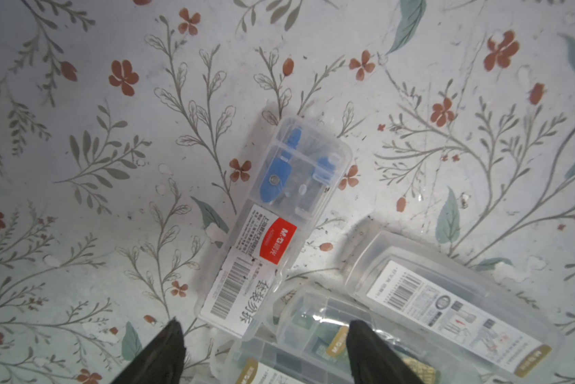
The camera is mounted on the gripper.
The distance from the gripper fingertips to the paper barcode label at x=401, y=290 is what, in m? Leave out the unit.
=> 0.080
